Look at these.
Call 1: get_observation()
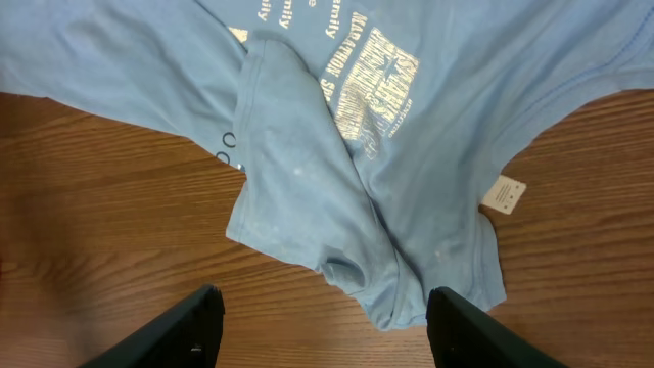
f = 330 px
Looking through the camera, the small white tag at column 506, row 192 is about 253 millimeters away.
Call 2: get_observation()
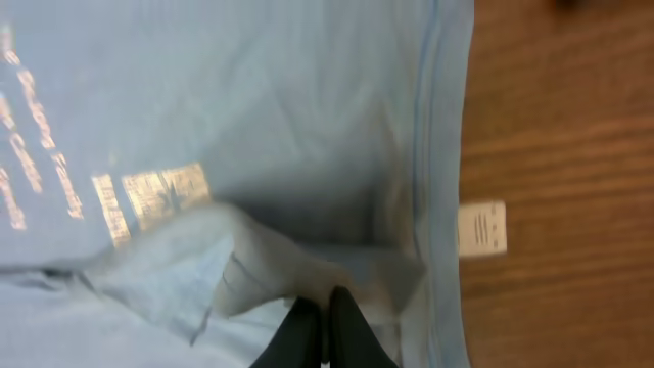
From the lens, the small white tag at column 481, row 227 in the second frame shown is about 166 millimeters away.
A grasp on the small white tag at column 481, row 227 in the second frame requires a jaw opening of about 23 millimeters.
